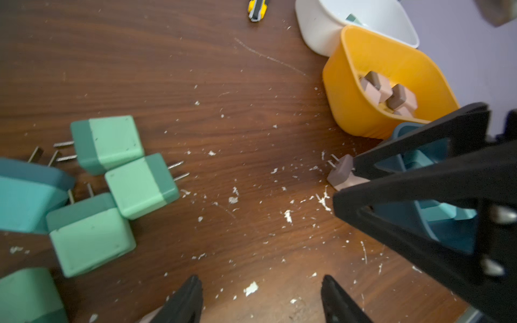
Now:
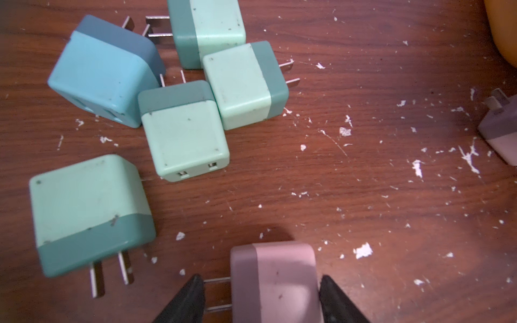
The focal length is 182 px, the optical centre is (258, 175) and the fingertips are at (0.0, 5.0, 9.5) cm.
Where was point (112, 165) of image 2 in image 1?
[21, 280]
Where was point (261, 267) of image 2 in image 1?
out of view
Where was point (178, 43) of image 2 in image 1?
[83, 165]
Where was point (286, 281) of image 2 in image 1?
out of view
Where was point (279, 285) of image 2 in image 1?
out of view
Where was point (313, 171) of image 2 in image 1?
[209, 236]
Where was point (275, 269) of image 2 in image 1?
out of view
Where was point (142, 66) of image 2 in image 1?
[50, 191]
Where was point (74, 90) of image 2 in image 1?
out of view
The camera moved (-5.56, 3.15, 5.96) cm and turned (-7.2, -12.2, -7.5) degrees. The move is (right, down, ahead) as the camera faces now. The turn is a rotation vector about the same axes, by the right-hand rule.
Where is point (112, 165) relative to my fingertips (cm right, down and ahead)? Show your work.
In image 1: (21, 280)
Lens distortion: small, but non-square pixels can throw off triangulation
Depth ≈ 9.0 cm
Right of the camera = (x - centre x) * depth / focal length = (112 - 258) * 9.0 / 182 = -7.2 cm
Down from the camera = (y - centre y) * depth / focal length = (165 - 175) * 9.0 / 182 = -0.5 cm
From the fingertips = (right, down, depth) - fingertips = (-7.2, -0.5, 9.0) - (0.0, 5.0, 9.5) = (-7.2, -5.5, -0.5) cm
Would the fingertips close on that exact spot? no
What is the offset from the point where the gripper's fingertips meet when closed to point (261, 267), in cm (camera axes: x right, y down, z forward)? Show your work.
In image 1: out of view, so can't triangulate
Depth ≈ 8.7 cm
Right of the camera ≈ 0.1 cm
Down from the camera ≈ 4.1 cm
From the fingertips = (right, down, depth) - fingertips = (0.1, 4.1, 8.7) - (0.0, 5.0, 9.5) = (0.1, -0.9, -0.8) cm
Would the fingertips close on that exact spot? maybe
